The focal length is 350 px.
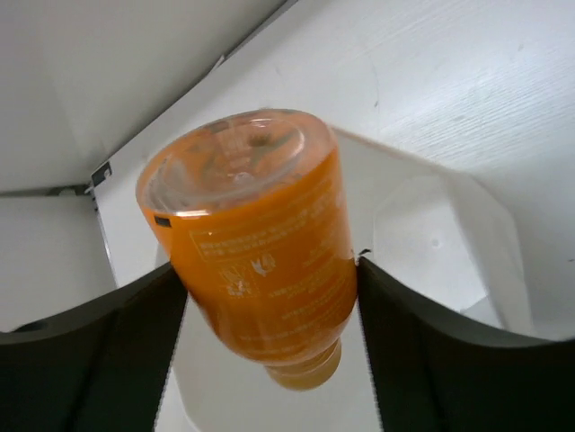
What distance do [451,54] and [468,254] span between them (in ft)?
0.699

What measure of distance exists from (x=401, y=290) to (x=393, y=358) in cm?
2.0

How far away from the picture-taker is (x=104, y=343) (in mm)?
79

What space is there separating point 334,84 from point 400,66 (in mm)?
87

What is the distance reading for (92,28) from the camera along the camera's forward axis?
1.454ft

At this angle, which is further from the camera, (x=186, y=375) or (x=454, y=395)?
(x=186, y=375)

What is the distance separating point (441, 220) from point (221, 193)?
13.80 inches

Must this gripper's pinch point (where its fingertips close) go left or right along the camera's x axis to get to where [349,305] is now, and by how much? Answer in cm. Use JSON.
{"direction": "right", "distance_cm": 3.0}

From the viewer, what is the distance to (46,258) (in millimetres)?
869

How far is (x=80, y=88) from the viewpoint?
553 mm

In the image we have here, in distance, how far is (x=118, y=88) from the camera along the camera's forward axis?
1.921 feet

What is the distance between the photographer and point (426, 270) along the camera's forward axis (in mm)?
411

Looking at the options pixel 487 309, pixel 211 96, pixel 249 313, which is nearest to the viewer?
pixel 249 313

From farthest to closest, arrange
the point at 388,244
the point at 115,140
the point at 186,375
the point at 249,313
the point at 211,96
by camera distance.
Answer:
the point at 115,140 > the point at 211,96 > the point at 388,244 > the point at 186,375 > the point at 249,313

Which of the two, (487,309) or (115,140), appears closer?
(487,309)

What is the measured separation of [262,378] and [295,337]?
0.137m

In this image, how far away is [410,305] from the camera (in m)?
0.090

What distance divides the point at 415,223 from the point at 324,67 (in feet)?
0.764

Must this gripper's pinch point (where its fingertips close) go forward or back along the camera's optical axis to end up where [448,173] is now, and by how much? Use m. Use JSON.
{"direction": "forward", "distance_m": 0.234}

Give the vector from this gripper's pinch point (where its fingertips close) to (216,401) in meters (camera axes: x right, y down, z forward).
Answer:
(-0.038, 0.097, 0.071)

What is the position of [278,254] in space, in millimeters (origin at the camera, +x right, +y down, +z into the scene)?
(-3, 9, 100)

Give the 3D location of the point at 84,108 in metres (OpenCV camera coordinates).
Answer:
(-0.358, -0.198, 0.611)

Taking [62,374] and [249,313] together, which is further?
[249,313]

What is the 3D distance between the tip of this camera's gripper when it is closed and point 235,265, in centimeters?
4.9

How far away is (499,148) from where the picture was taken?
0.351 meters

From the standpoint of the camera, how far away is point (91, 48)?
0.475 meters

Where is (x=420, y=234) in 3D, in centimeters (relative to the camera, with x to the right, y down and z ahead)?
(15.5, 1.5, 40.9)
